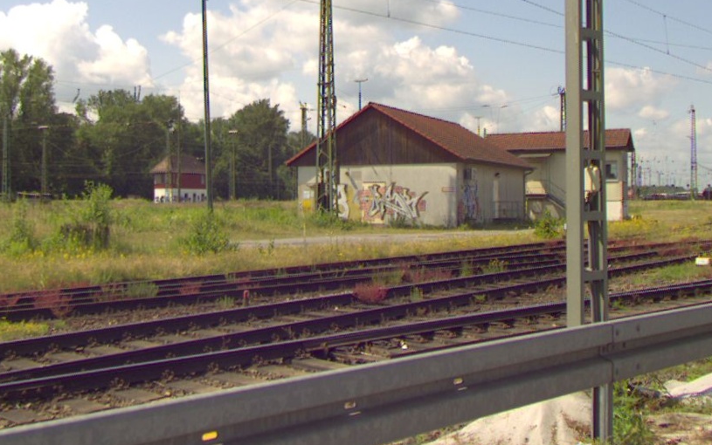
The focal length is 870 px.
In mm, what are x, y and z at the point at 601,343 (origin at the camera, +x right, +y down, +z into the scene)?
(2921, 1390, 11009)

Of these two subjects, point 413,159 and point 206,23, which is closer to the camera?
point 206,23

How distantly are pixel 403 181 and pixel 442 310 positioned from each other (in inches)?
1290

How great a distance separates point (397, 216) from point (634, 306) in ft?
104

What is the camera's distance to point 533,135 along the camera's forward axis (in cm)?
6405

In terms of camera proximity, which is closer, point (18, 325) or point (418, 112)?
point (18, 325)

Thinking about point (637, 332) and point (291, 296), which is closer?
point (637, 332)

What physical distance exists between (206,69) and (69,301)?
2604cm

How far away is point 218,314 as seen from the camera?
12.2 meters

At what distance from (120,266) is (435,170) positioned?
97.7ft

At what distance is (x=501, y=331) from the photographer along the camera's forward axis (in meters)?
12.0

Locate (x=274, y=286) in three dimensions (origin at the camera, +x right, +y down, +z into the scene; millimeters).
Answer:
(-1524, 1148, 16153)

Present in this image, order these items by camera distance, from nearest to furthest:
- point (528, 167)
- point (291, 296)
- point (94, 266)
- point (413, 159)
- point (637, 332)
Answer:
point (637, 332) → point (291, 296) → point (94, 266) → point (413, 159) → point (528, 167)

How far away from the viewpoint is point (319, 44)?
4404 cm

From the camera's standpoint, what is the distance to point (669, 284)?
17723mm

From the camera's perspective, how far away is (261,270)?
1934 centimetres

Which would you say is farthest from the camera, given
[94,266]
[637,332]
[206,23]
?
[206,23]

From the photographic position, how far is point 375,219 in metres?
47.0

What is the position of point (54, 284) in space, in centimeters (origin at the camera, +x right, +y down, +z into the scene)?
(-567, 115, 1583)

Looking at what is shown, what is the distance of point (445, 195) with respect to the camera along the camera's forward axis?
149 ft

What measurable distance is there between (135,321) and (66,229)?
9855 mm

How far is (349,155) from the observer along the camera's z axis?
156 feet

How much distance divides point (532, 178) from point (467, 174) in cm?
1795
